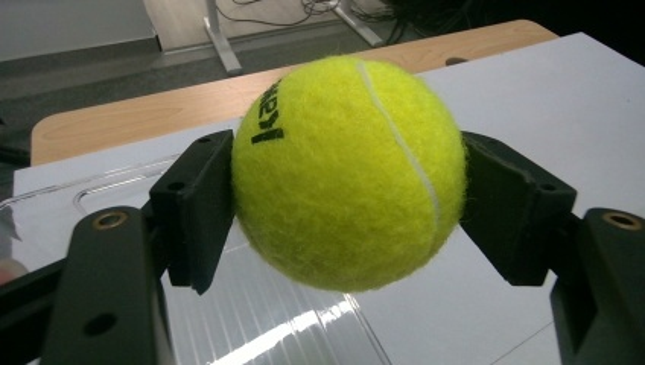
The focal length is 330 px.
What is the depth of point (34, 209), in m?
0.195
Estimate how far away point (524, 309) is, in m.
0.246
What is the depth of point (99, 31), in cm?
151.5
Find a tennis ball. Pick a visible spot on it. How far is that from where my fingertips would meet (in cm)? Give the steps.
Where the fingertips would meet: pixel (336, 168), depth ~ 10.8 cm
Tennis ball: pixel (347, 163), depth ~ 7.7 cm
Ahead = object depth - fingertip depth = 7.7 - 10.8 = -3.1 cm
Right of the fingertips ~ 0.1 cm
Down from the fingertips ~ 0.0 cm
Total distance = sqrt(ahead**2 + right**2 + down**2) = sqrt((-3.1)**2 + 0.1**2 + 0.0**2) = 3.1 cm
